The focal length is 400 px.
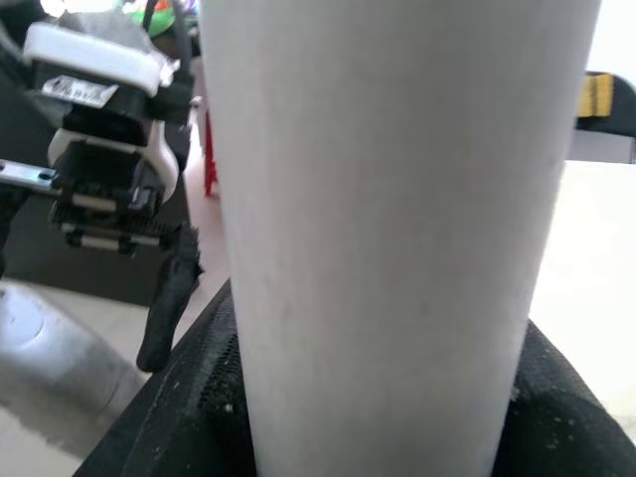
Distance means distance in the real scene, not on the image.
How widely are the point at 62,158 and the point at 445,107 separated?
18.8 centimetres

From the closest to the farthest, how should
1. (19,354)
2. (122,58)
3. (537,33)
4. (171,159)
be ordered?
(537,33), (122,58), (171,159), (19,354)

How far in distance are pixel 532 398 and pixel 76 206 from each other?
0.20 metres

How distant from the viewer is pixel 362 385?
53 mm

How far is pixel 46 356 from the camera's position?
0.34m

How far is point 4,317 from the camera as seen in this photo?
31.5 cm

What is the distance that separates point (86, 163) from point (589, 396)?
19.7 centimetres

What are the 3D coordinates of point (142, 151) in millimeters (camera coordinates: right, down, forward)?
(-85, -40, 193)

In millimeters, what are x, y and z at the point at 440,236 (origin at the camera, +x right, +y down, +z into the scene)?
(15, 0, 51)

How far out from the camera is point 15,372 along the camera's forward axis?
326 millimetres

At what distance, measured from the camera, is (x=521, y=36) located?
44 mm

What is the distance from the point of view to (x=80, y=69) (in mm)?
138

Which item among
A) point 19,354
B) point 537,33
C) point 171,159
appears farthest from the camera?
point 19,354

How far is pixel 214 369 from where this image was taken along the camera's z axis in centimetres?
6.3

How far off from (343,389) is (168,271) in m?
0.16

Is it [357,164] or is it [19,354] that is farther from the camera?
[19,354]

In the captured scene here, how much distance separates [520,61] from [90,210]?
200mm

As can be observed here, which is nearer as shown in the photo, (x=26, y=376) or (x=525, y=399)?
(x=525, y=399)

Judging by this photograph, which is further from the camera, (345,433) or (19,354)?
(19,354)

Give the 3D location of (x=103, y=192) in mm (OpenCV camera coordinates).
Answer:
(-98, -19, 182)

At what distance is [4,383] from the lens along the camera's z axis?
32.8cm

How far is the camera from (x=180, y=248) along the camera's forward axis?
0.673 feet

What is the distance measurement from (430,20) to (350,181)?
0.02 m
